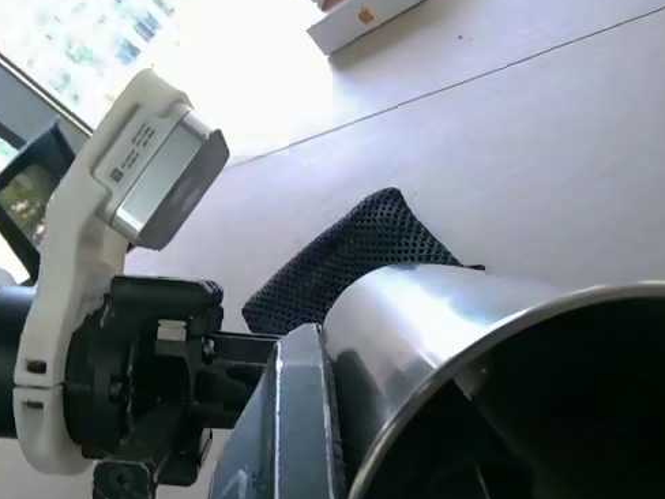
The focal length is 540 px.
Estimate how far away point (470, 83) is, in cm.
29.6
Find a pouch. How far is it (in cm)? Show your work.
Position in the image: (350, 254)
Opposite edges: (249, 298), (424, 227)
Apparent size = √((424 - 249)² + (298 - 227)²) = 189 px
Real size ≈ 10.2 cm
Distance = focal length × real size / apparent size = 540 × 10.2 / 189 = 29.1 cm
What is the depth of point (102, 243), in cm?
15.3
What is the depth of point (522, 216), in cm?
21.9
